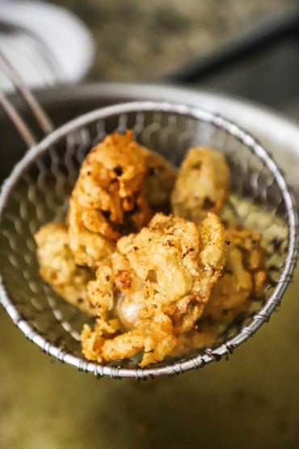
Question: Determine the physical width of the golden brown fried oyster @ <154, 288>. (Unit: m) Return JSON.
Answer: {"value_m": 0.041}

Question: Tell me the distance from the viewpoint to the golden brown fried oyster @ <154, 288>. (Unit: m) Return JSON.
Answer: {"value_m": 0.345}

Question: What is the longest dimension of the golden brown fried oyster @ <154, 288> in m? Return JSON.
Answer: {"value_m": 0.072}

